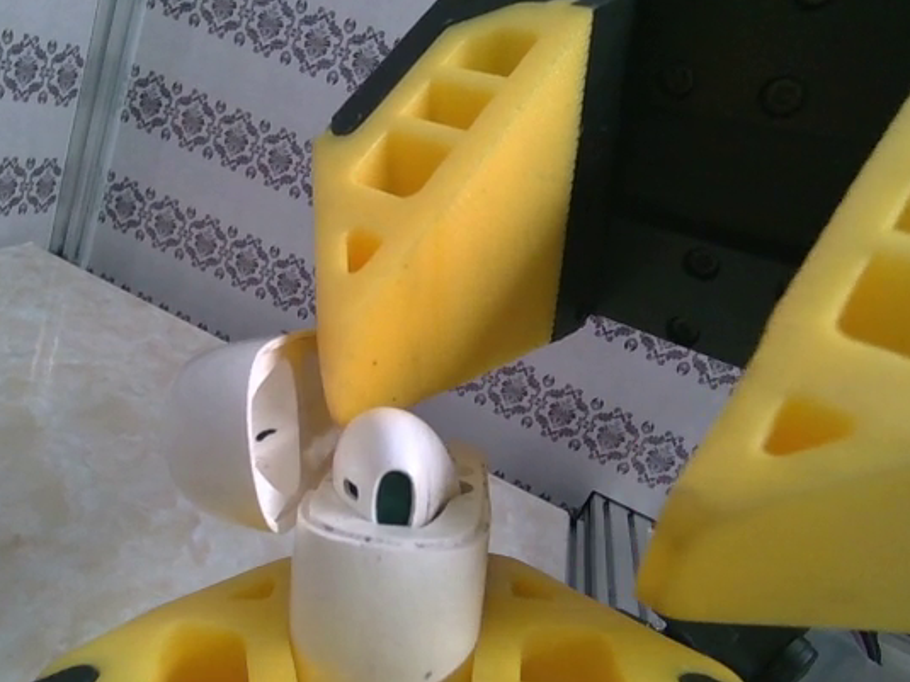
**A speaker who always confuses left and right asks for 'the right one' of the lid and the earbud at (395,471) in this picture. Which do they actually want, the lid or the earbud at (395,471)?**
The lid

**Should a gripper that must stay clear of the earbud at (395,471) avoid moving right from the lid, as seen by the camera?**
Yes

